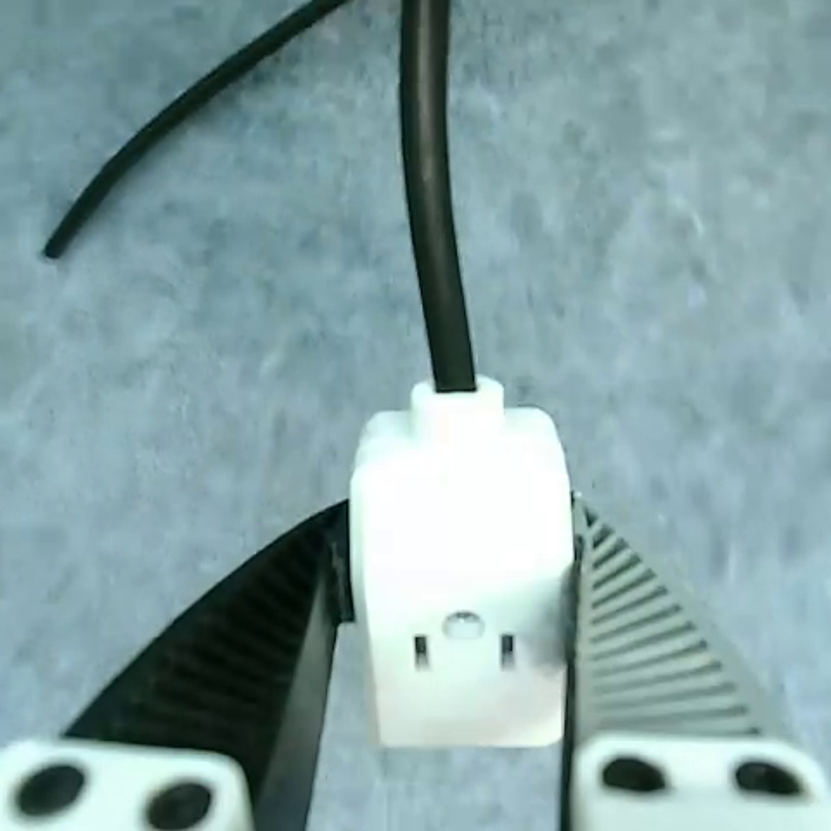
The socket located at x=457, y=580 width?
About 3.1 cm.
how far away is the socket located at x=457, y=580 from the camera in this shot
About 11.0 cm.
